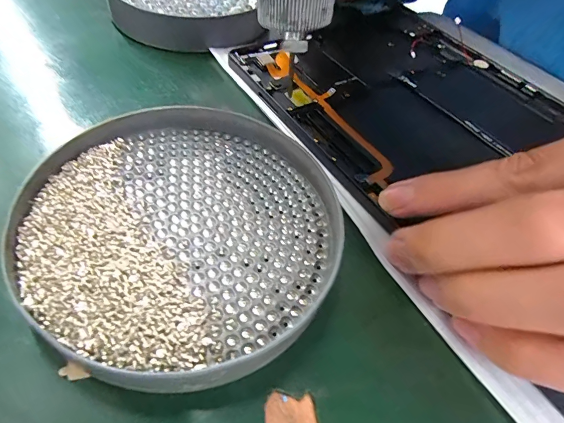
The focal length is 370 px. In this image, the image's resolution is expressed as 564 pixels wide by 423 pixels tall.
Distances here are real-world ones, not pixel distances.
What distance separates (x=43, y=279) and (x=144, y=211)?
0.135 ft

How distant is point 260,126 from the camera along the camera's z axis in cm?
16.4

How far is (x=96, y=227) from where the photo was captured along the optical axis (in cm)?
12.6

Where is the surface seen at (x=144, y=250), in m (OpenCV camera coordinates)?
(-0.049, 0.014, 0.125)

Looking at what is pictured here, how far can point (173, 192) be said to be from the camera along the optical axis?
145mm

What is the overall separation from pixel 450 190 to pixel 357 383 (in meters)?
0.077

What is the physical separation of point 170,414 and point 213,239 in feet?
0.189

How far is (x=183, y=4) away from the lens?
245 mm

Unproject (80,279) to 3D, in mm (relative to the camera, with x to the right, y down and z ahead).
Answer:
(-65, 22, 112)

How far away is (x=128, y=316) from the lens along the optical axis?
10.8 cm

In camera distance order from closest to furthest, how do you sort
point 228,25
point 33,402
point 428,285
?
point 33,402 < point 428,285 < point 228,25

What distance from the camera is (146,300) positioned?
113mm

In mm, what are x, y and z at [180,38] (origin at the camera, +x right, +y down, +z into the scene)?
(-63, -106, 219)

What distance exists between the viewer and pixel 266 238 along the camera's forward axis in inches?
5.43

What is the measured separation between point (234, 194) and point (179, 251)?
0.113 ft

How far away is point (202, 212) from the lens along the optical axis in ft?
0.463

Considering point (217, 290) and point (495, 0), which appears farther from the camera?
point (495, 0)

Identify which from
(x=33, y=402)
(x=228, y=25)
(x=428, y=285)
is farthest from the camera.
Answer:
(x=228, y=25)

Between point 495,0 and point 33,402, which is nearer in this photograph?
point 33,402

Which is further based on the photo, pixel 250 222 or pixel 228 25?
pixel 228 25

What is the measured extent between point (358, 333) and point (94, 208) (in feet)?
0.348

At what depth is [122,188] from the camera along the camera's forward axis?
14.2 centimetres

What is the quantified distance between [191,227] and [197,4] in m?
0.187
